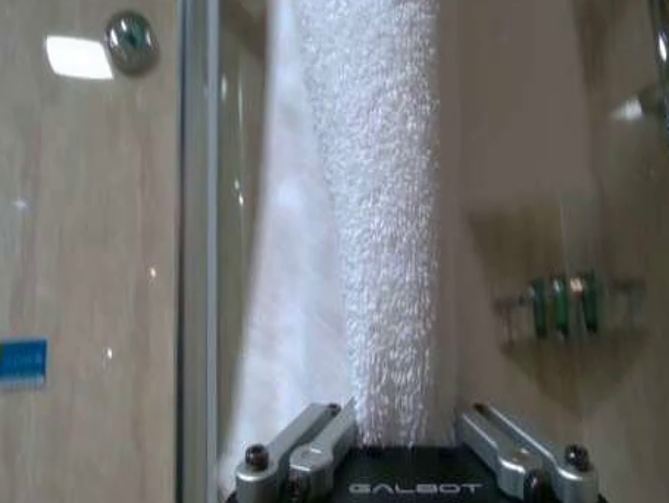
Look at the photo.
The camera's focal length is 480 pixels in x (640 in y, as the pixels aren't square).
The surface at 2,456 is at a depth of 84.1 centimeters.
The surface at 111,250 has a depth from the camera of 91.3 centimeters.
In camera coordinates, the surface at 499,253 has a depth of 106.8 centimeters.
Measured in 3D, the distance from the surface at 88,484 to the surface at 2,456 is 13.8 centimeters.
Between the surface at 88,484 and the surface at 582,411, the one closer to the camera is the surface at 88,484.
